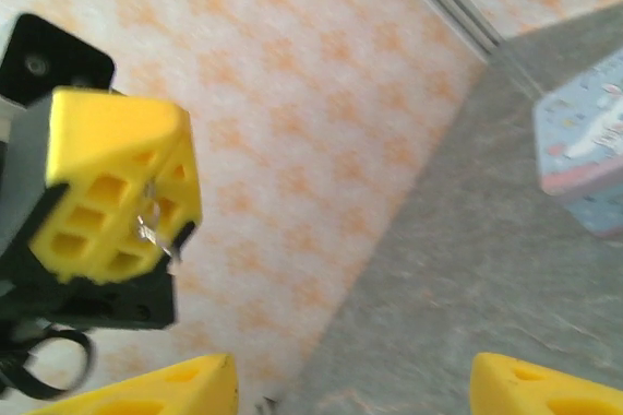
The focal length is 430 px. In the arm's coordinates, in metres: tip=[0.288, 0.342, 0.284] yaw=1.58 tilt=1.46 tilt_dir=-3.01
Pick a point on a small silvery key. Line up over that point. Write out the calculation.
Small silvery key: pixel (152, 232)
Spot straight below the gripper: below the picture
Offset right in the picture ≈ -0.048 m
Offset up in the picture ≈ 0.057 m
Picture right, in the arm's axes = (cos(yaw), sin(yaw)) = (cos(1.58), sin(1.58)) = (-0.009, 1.000)
Picture up, in the arm's axes = (-sin(yaw), cos(yaw)) = (-1.000, -0.009)
Move = offset right × picture right + offset up × picture up = -0.048 × (-0.009, 1.000) + 0.057 × (-1.000, -0.009) = (-0.057, -0.049) m
Target = tip + move = (0.288, 0.342) + (-0.057, -0.049) = (0.231, 0.293) m
Length of the move = √((-0.057)² + (-0.049)²) = 0.075 m
Lined up before the move (within 0.02 m)? 0.075 ≥ 0.02, so no
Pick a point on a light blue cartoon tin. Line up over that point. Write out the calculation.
Light blue cartoon tin: pixel (620, 118)
Spot straight below the gripper: below the picture
Offset right in the picture ≈ 0.104 m
Offset up in the picture ≈ 0.254 m
Picture right, in the arm's axes = (cos(yaw), sin(yaw)) = (cos(1.58), sin(1.58)) = (-0.009, 1.000)
Picture up, in the arm's axes = (-sin(yaw), cos(yaw)) = (-1.000, -0.009)
Move = offset right × picture right + offset up × picture up = 0.104 × (-0.009, 1.000) + 0.254 × (-1.000, -0.009) = (-0.255, 0.102) m
Target = tip + move = (0.288, 0.342) + (-0.255, 0.102) = (0.033, 0.444) m
Length of the move = √((-0.255)² + 0.102²) = 0.275 m
Lined up before the move (within 0.02 m)? 0.275 ≥ 0.02, so no
